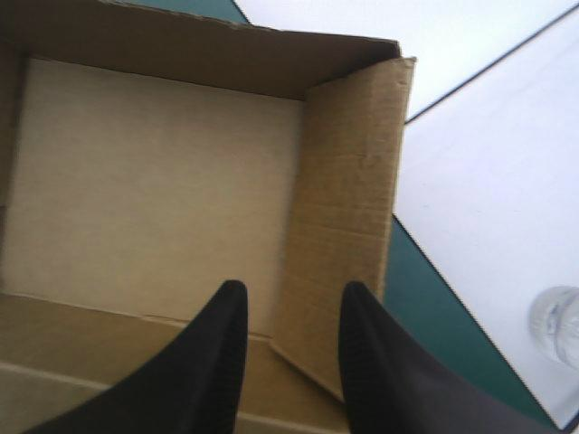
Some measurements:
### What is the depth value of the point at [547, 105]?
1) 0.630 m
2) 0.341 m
2)

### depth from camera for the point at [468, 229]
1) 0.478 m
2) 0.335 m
2)

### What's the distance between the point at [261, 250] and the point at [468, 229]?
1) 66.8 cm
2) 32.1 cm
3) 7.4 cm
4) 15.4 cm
4)

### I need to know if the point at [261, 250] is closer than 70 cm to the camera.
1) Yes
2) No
1)

